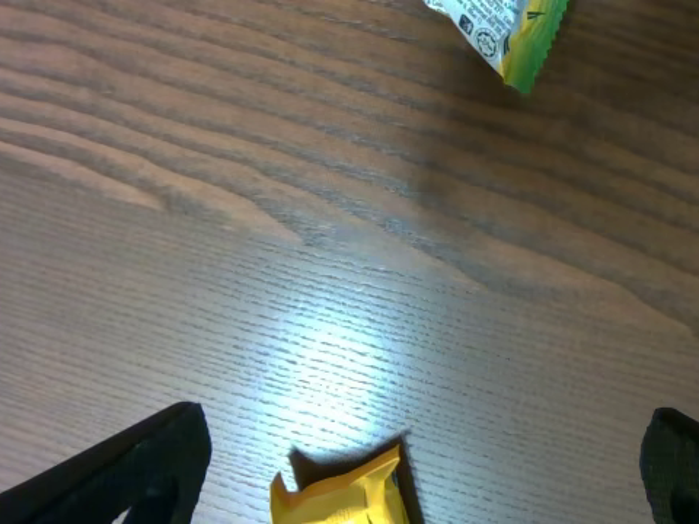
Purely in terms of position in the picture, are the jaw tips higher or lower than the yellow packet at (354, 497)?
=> The jaw tips are higher in the picture.
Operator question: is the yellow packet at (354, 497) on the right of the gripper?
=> no
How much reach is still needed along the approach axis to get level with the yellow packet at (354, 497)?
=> 5.7 centimetres ahead.
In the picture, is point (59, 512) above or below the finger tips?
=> In the picture, point (59, 512) is below the finger tips.
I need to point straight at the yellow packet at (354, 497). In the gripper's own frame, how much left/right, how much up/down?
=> It's 2.6 centimetres left and 9.5 centimetres down in the gripper's frame.
